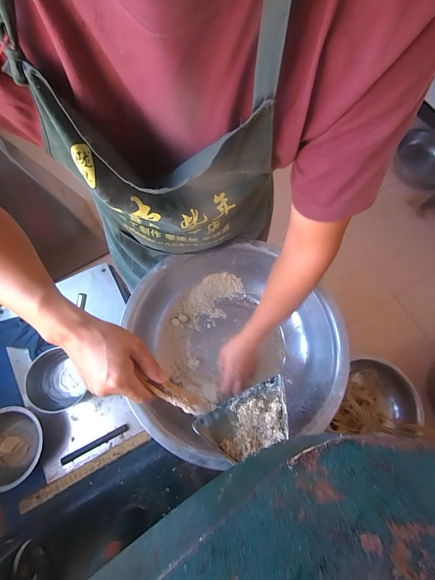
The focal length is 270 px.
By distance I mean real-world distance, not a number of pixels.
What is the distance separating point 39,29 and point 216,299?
556 millimetres

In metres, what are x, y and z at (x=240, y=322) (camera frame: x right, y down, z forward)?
(0.059, 0.081, 0.672)

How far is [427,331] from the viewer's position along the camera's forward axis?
4.603ft

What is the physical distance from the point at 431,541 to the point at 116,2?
0.385 meters

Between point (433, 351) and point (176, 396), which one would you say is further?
point (433, 351)

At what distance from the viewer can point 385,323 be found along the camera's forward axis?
4.960ft

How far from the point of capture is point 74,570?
0.565 meters

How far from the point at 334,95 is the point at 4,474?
1.038 metres

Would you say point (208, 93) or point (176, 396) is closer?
point (208, 93)

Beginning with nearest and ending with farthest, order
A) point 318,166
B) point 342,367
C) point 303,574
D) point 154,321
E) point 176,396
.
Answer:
point 303,574
point 318,166
point 176,396
point 342,367
point 154,321

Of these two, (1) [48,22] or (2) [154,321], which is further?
(2) [154,321]

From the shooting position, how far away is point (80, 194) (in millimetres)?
1335

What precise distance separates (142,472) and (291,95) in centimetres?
82.0

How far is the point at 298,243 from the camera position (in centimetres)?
38.3

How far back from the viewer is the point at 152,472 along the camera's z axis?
678mm

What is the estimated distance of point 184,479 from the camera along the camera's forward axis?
2.237 feet

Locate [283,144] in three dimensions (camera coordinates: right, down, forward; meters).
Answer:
(0.065, -0.144, 0.262)

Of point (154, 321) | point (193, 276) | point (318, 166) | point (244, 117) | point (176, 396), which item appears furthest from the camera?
point (193, 276)

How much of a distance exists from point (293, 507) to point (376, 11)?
0.322 m

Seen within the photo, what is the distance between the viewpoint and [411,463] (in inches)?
7.15

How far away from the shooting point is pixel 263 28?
172 millimetres

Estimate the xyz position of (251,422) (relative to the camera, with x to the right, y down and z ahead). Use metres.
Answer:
(0.057, 0.225, 0.449)

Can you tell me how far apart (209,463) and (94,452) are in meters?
0.445
